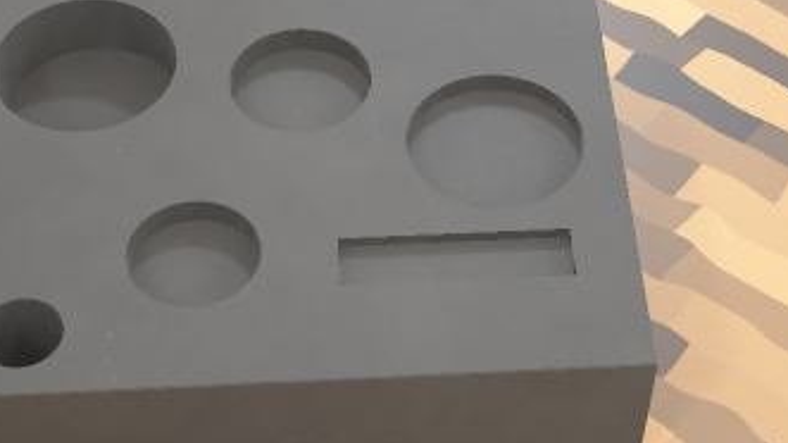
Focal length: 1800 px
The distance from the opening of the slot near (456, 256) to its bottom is 0.4 cm.
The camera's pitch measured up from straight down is 39°.
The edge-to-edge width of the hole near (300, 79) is 4.2 cm.
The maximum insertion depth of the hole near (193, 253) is 0.8 cm.
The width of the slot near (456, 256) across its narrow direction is 1.6 cm.
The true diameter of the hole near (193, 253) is 3.7 cm.
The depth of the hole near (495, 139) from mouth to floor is 0.6 cm.
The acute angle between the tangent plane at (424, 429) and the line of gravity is 0°.
